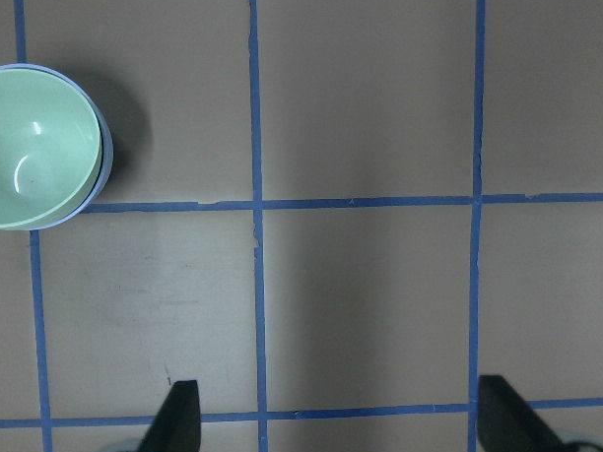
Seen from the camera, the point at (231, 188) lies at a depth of 490 mm.
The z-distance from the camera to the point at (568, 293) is 526 mm.
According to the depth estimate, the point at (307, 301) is 514 mm from the camera.
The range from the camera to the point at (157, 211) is 491 mm.
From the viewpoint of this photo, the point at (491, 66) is 474 mm away.
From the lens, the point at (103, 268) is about 499 mm away.
